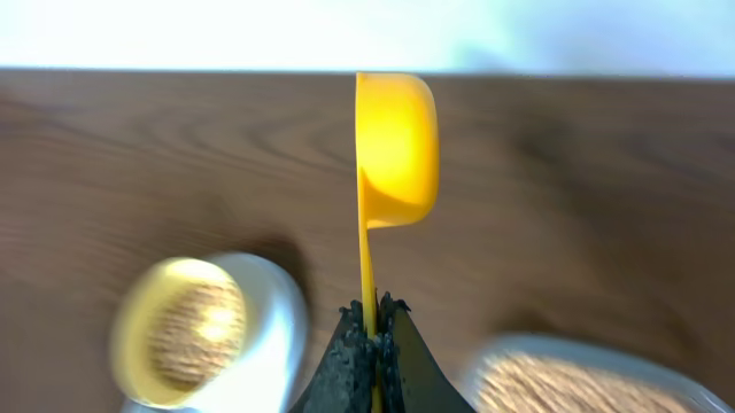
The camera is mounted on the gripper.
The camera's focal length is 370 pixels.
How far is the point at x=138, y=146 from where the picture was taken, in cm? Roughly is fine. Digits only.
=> 53
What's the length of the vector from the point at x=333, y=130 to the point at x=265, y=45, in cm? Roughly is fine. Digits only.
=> 14
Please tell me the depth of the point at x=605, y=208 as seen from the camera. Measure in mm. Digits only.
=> 352
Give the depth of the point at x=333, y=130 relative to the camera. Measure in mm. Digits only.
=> 459
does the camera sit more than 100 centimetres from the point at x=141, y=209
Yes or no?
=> no
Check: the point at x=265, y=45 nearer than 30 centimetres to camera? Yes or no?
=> no
